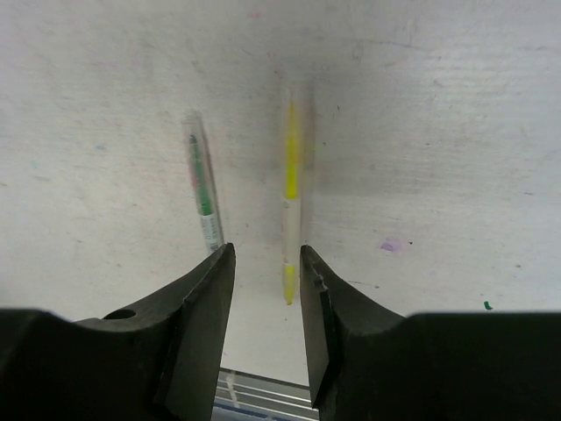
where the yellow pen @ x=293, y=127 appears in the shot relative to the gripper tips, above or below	above
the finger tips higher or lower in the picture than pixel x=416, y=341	higher
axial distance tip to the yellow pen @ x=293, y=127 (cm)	4.4
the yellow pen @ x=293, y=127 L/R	right
